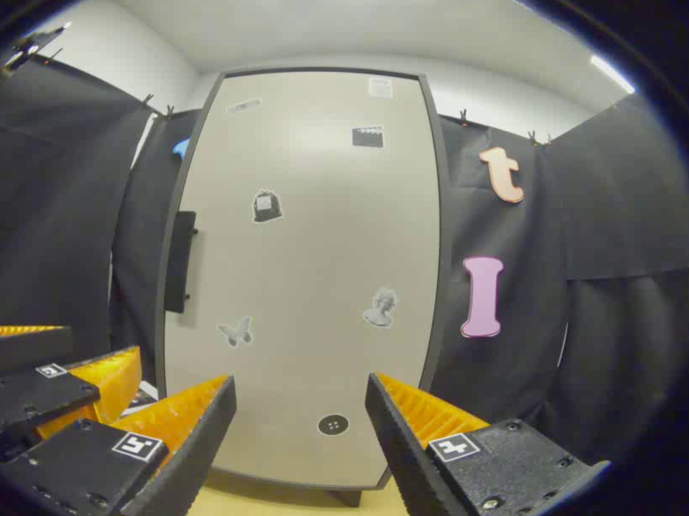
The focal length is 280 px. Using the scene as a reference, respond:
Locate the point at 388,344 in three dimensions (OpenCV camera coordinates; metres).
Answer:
(0.059, 0.123, 0.327)

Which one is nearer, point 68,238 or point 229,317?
point 229,317

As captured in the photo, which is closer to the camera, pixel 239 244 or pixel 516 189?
pixel 239 244

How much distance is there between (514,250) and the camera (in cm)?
87.0

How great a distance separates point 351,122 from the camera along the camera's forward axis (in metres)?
0.37

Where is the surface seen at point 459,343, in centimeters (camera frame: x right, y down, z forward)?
(43.6, 34.2, 89.3)

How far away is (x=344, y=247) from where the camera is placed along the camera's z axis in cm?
34.3

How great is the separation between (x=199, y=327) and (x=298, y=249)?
0.597ft

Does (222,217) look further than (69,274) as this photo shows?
No

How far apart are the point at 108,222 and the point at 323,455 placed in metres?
1.22

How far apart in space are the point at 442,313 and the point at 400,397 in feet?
0.76

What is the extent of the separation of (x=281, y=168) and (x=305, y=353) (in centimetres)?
28.8

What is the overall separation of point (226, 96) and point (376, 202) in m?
0.35

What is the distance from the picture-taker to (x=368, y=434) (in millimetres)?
310

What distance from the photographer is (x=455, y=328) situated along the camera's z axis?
0.91m

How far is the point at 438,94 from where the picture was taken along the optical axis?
1.10 meters

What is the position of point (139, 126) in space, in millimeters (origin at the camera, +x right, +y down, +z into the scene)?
(-979, -796, 913)

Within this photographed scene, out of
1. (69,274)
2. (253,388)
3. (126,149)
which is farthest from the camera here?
(126,149)

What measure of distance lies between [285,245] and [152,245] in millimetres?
895

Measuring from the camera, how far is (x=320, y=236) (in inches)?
13.56

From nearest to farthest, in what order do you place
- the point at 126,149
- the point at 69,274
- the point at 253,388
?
the point at 253,388
the point at 69,274
the point at 126,149

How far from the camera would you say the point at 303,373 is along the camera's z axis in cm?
31.9

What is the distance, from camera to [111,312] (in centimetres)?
84.1
